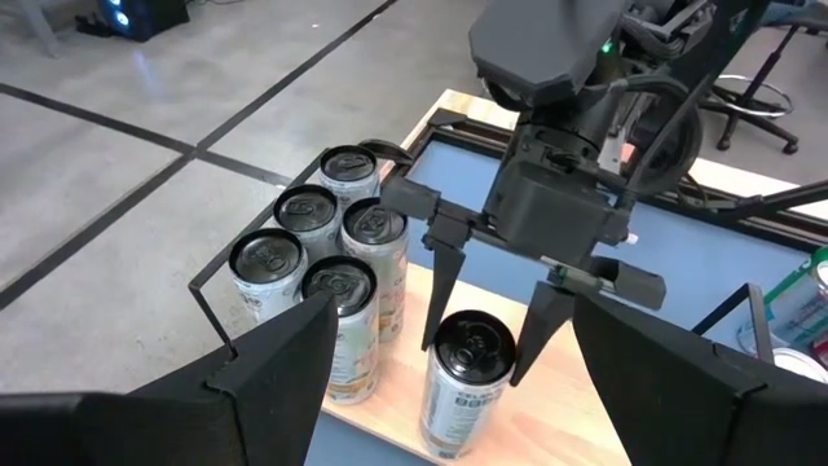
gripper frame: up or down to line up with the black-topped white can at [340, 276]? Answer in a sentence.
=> To aim directly at the black-topped white can at [340, 276], the end effector must shift, in its own frame, down.
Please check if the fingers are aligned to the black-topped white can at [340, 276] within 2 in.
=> No.
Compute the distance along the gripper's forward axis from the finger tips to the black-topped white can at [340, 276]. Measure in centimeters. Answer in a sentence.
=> The gripper's remaining advance to be level with the black-topped white can at [340, 276] is 19.2 cm.
